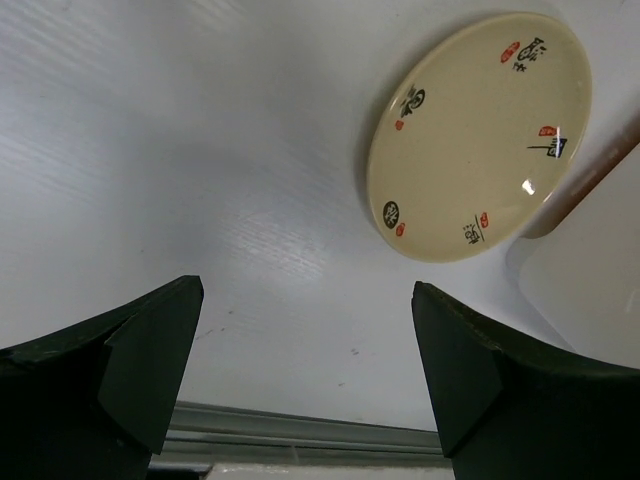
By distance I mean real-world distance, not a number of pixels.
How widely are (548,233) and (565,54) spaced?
123mm

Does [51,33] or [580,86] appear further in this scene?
[580,86]

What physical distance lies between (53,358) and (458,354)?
8.9 centimetres

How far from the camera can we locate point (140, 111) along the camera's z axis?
173 mm

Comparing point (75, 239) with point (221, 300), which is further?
point (221, 300)

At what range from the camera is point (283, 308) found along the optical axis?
0.269 m

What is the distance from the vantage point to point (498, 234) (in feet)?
0.921

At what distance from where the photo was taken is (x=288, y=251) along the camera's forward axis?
0.796ft

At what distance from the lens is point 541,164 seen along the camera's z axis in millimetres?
261

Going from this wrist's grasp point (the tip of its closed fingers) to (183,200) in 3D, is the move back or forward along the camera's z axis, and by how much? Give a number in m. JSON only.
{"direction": "forward", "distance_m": 0.052}

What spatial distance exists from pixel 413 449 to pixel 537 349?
46.3 centimetres

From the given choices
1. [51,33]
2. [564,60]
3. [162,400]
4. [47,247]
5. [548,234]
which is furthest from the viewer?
[548,234]

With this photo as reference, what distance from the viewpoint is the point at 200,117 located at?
0.596 feet

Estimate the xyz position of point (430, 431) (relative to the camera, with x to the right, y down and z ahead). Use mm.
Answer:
(130, 220, 458)

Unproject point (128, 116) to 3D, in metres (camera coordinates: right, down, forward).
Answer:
(-0.085, -0.056, 0.172)

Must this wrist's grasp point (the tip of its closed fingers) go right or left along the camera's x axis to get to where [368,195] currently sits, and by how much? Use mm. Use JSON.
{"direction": "right", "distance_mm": 34}

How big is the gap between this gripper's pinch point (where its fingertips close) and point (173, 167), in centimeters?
9.4

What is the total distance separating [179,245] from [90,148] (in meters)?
0.065

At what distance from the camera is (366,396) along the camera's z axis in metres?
0.367

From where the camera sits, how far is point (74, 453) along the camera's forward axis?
7.7 cm

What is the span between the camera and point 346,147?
0.216 metres

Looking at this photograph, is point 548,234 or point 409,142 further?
point 548,234

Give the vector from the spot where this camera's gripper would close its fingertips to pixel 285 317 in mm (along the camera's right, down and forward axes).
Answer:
(-18, 35, 124)

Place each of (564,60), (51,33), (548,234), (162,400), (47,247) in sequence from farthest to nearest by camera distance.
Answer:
(548,234), (564,60), (47,247), (51,33), (162,400)

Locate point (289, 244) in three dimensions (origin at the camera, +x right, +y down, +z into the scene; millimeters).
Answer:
(-19, 1, 240)

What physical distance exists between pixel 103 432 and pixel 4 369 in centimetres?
3.3

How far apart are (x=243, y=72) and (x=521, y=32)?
145mm
